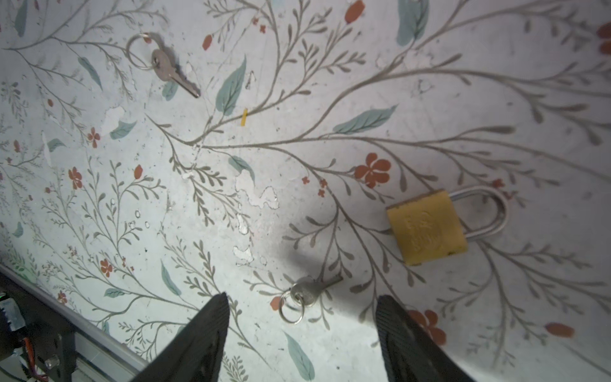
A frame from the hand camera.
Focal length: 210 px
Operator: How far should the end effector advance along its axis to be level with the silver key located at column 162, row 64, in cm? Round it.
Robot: 9
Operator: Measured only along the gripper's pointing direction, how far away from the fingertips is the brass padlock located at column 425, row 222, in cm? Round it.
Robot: 1
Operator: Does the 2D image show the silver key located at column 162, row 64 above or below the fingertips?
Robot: above
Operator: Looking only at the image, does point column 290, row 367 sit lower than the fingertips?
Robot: yes
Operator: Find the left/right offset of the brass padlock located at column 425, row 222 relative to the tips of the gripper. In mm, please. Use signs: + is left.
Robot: -50
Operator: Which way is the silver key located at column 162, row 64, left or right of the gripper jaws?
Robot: left
